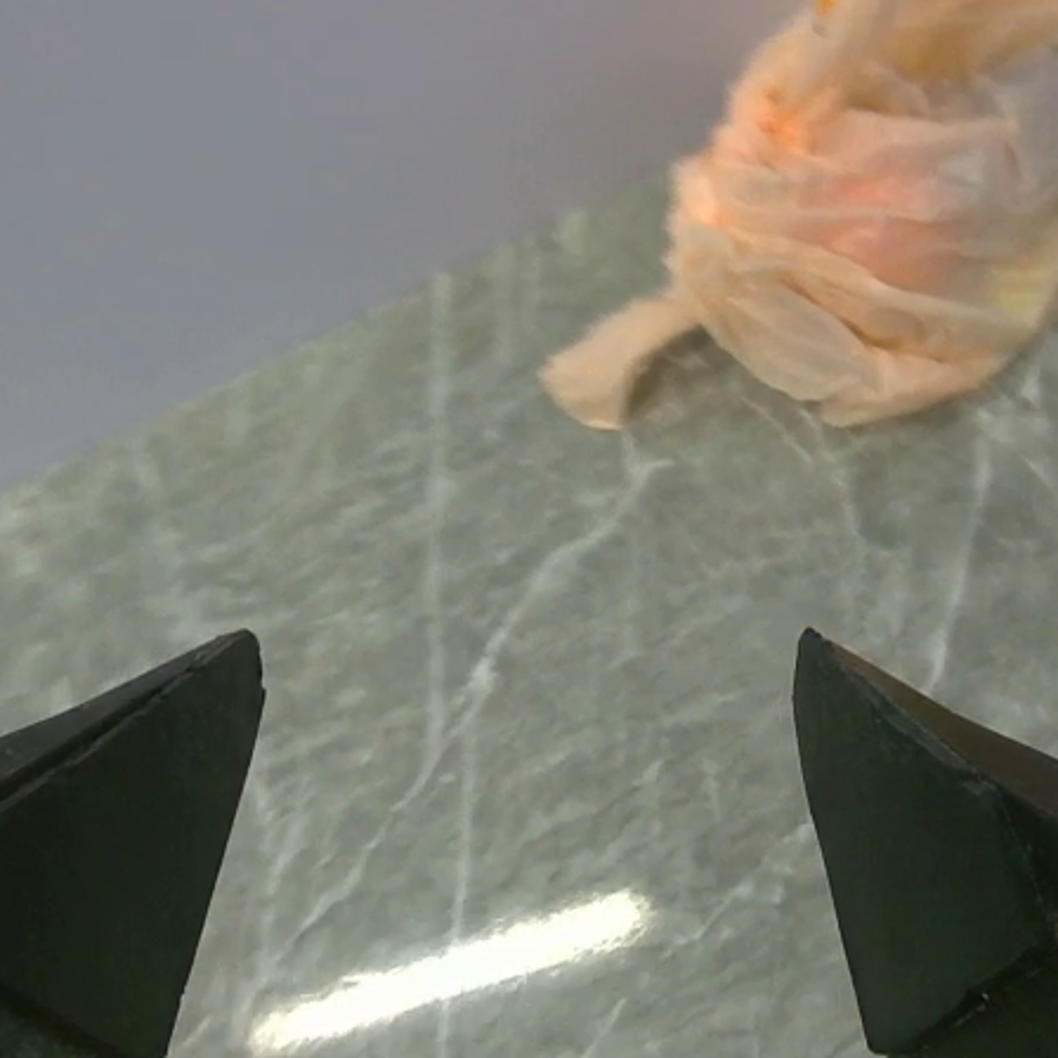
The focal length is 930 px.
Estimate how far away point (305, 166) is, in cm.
51.6
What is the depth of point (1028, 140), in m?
0.397
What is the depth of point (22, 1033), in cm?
8.5
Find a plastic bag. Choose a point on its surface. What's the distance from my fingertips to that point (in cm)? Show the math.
Where the fingertips would meet: at (521, 661), depth ≈ 14.9 cm
Plastic bag: at (891, 201), depth ≈ 40.9 cm
Ahead = object depth − fingertip depth = 40.9 − 14.9 = 26.0 cm
Right of the fingertips ≈ 15.4 cm
Down from the fingertips ≈ -17.1 cm
Straight-line distance = √(ahead² + right² + down²) = √(26.0² + 15.4² + (-17.1)²) = 34.7 cm
